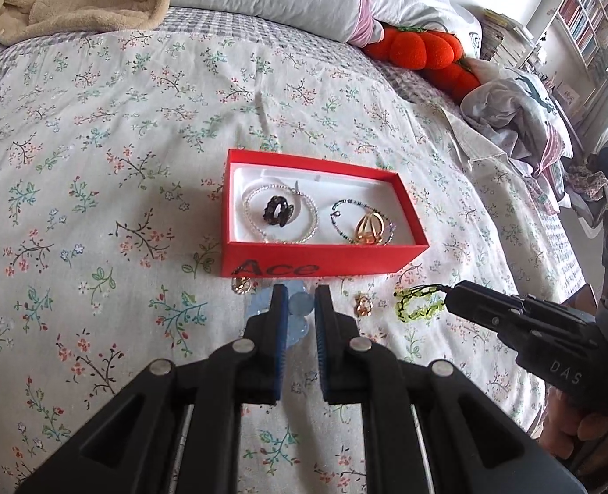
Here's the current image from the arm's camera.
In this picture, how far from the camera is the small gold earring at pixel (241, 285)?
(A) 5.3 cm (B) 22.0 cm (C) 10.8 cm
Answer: B
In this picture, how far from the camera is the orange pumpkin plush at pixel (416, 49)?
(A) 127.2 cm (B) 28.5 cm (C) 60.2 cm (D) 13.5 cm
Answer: C
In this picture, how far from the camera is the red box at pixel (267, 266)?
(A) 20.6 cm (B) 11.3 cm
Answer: A
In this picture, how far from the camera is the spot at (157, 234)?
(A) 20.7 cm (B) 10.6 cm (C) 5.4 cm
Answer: A
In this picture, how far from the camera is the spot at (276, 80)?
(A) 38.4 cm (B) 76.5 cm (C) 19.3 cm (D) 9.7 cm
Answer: A
